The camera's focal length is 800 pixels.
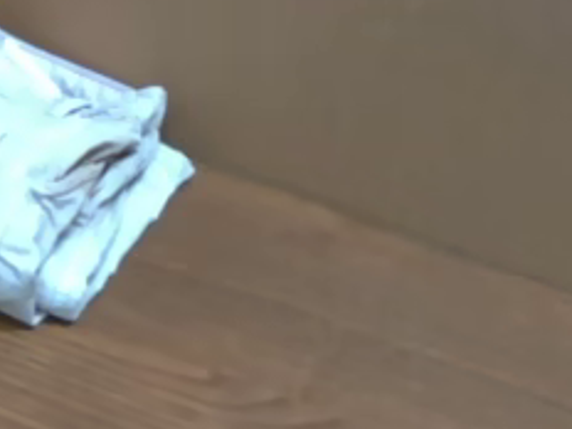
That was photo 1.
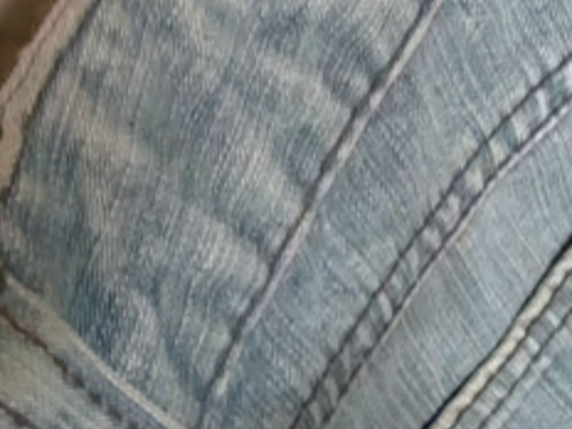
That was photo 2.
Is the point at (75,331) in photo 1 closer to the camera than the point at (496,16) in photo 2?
No.
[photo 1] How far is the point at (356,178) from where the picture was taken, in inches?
24.7 inches.
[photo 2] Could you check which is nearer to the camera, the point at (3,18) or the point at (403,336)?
The point at (3,18).
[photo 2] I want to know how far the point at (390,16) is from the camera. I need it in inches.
4.3 inches.
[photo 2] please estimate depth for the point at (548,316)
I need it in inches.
5.8 inches.
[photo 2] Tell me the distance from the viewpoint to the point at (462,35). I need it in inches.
4.6 inches.
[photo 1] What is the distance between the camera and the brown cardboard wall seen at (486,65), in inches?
22.7 inches.
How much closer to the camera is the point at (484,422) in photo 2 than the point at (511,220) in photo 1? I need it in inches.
18.4 inches.
